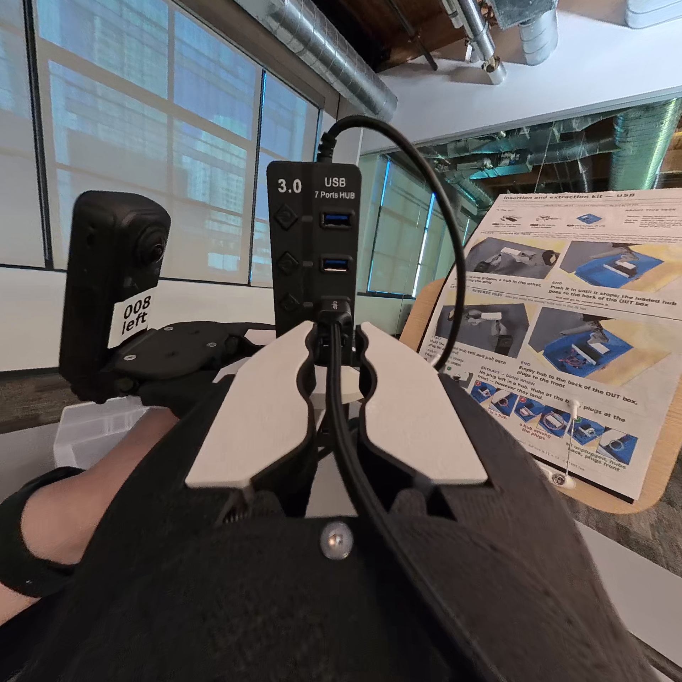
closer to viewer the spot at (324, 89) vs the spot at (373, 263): the spot at (324, 89)
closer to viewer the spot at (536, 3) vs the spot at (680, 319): the spot at (680, 319)
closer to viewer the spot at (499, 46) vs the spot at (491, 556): the spot at (491, 556)
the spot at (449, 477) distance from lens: 0.2 ft
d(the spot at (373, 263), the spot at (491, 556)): 15.7 ft
